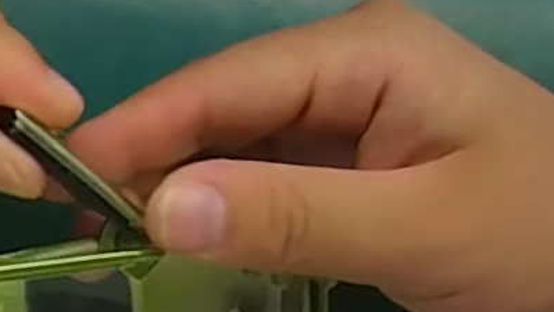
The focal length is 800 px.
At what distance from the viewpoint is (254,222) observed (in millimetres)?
146

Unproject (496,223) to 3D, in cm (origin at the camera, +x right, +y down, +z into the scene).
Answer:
(4.1, 1.3, 15.3)

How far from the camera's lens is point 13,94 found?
134 mm

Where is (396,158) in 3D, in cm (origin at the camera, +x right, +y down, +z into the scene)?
(2.4, 0.1, 16.0)

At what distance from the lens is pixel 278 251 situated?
0.148m

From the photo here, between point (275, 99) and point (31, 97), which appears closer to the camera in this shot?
point (31, 97)

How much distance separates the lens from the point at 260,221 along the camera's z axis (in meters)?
0.146

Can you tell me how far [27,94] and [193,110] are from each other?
0.113 ft

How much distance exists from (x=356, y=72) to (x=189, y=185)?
0.128ft

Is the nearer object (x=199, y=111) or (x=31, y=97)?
(x=31, y=97)

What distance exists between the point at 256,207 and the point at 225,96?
25mm

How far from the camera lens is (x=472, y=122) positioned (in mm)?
154

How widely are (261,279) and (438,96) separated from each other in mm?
58

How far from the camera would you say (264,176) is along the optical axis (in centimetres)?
14.9

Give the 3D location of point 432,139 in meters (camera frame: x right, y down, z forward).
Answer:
(0.030, -0.003, 0.156)

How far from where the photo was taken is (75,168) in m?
0.143

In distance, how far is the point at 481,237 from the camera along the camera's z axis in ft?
0.496

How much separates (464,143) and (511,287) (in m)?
0.029

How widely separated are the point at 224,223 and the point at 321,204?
0.018 meters

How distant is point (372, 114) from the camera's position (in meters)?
0.158
